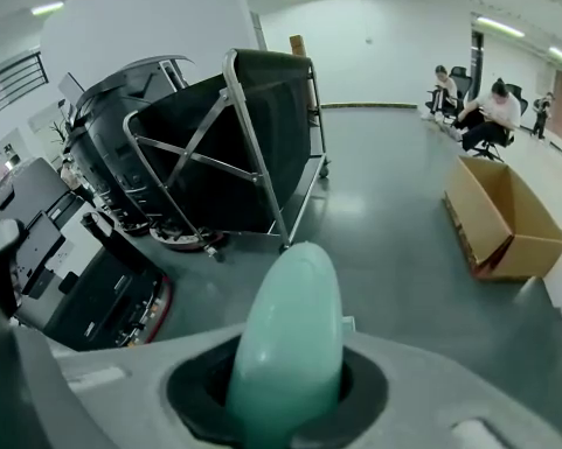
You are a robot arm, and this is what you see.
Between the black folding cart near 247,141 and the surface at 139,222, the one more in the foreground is the black folding cart near 247,141.
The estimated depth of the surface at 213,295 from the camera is 32.3 in.
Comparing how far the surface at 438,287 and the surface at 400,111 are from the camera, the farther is the surface at 400,111.
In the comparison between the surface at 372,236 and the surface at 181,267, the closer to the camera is the surface at 372,236.
